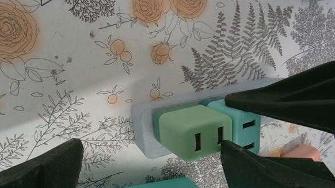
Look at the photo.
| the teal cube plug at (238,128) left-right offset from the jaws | 6.0 centimetres to the right |
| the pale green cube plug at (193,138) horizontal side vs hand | Right |
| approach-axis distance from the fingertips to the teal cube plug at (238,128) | 1.2 centimetres |
